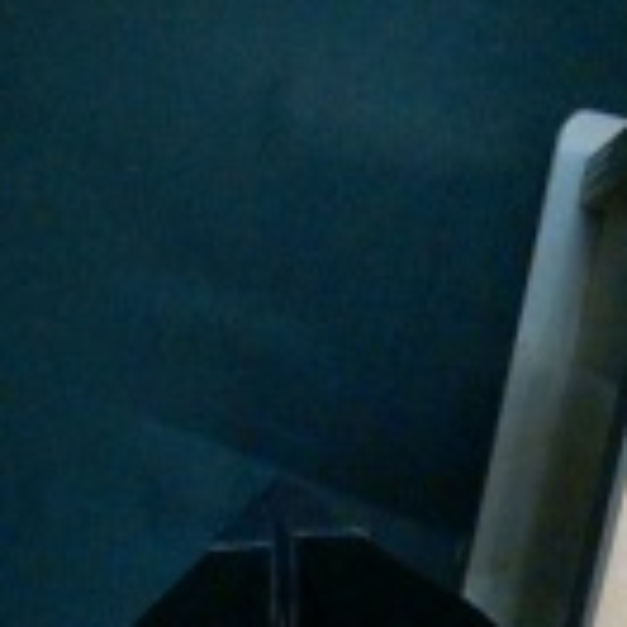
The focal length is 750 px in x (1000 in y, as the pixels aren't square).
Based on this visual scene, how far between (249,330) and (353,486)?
0.04 meters

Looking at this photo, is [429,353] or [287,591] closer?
[287,591]

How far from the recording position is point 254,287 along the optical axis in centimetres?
21.4

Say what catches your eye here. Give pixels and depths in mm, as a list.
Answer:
- bare black table [111, 268]: 217 mm

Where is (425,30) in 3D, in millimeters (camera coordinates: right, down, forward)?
(30, -57, 210)

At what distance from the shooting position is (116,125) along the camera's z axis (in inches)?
8.56

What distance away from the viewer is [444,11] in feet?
0.69

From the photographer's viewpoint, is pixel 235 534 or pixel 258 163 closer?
pixel 235 534

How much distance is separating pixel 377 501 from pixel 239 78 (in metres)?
0.10

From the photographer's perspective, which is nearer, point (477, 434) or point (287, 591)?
point (287, 591)

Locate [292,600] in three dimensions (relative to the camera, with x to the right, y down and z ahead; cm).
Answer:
(-0.4, 3.5, 12.0)

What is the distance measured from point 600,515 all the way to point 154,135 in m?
0.15

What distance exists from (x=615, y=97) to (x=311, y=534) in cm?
13.9

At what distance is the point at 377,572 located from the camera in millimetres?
101

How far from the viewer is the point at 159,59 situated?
0.22 m

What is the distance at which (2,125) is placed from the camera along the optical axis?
220mm

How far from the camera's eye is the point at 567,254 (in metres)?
0.20

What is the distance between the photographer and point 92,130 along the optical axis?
0.22 m
